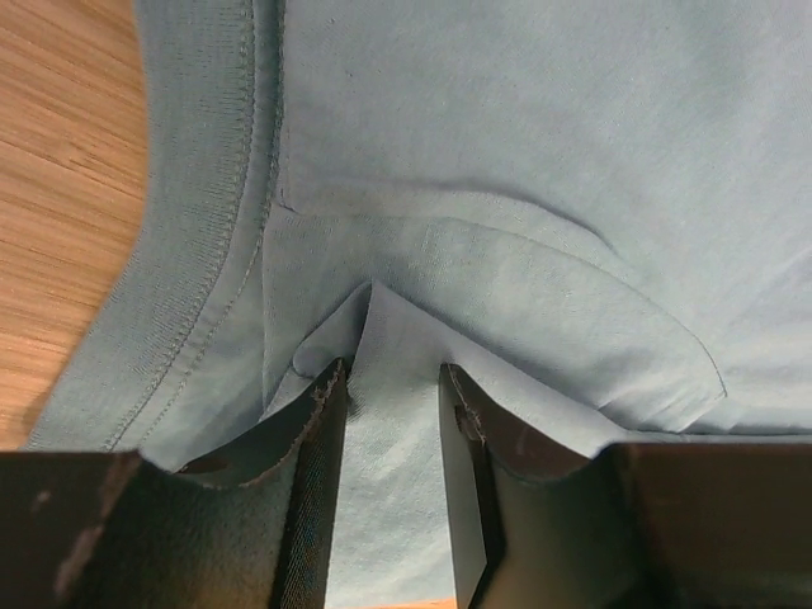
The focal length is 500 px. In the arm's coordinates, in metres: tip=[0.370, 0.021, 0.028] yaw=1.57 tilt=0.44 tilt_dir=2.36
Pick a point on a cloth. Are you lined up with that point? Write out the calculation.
Cloth: pixel (551, 197)
Going straight down, the gripper lands at: (396, 368)
Error right in the picture ≈ 0.049 m
Error up in the picture ≈ 0.045 m
Picture right, in the arm's axes = (cos(yaw), sin(yaw)) = (cos(1.57), sin(1.57)) = (0.001, 1.000)
Picture up, in the arm's axes = (-sin(yaw), cos(yaw)) = (-1.000, 0.001)
Move = error right × picture right + error up × picture up = 0.049 × (0.001, 1.000) + 0.045 × (-1.000, 0.001) = (-0.045, 0.049) m
New position = tip + move = (0.370, 0.021) + (-0.045, 0.049) = (0.325, 0.070) m
Length of the move = √((-0.045)² + 0.049²) = 0.067 m
Lined up (within 0.02 m)? 0.067 ≥ 0.02, so no
